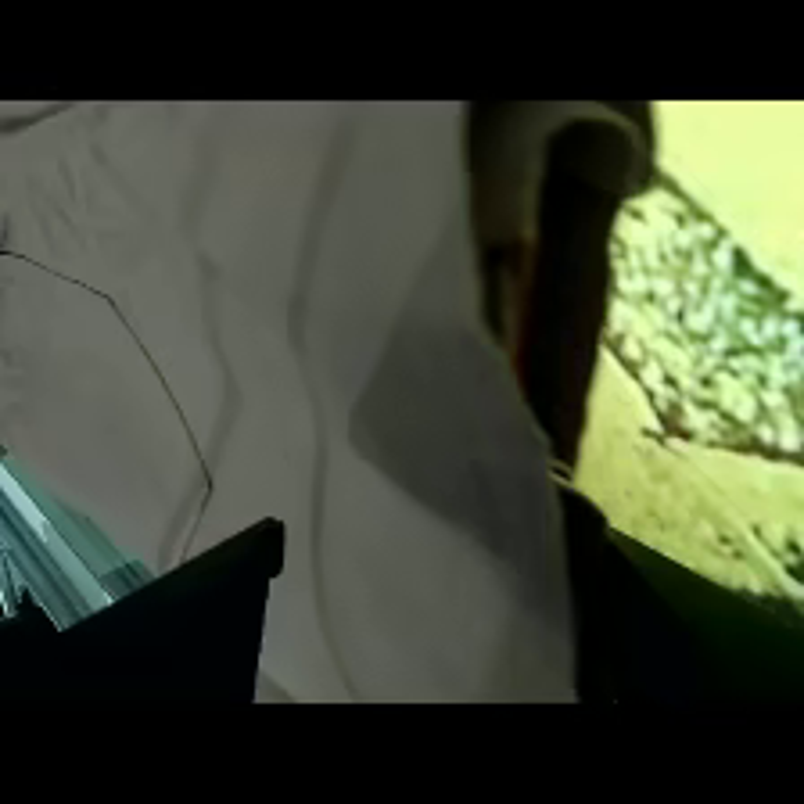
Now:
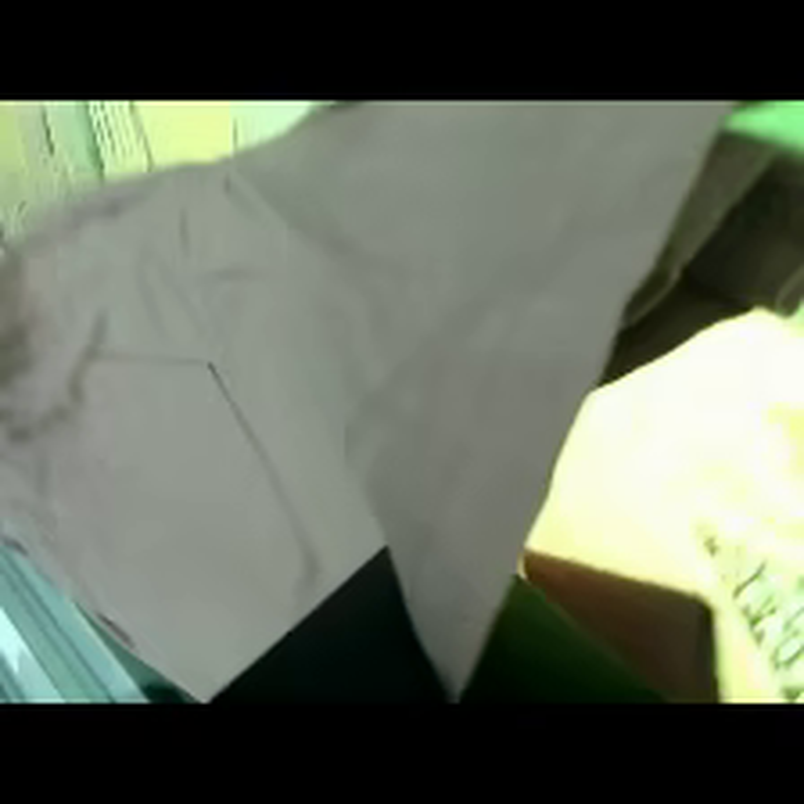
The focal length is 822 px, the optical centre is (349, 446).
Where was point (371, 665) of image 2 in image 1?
on the gripper
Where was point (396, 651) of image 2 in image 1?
on the gripper
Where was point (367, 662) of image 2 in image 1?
on the gripper
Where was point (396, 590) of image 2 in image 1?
on the gripper
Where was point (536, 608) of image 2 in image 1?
on the gripper
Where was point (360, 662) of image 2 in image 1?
on the gripper
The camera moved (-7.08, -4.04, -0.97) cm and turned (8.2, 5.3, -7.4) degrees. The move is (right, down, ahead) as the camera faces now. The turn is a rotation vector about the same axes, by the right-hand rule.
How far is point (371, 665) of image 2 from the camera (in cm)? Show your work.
Same point in image 1: it moves with the camera, so can't triangulate
Depth ≈ 10.7 cm
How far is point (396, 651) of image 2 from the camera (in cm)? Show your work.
Same point in image 1: it moves with the camera, so can't triangulate
Depth ≈ 11.1 cm
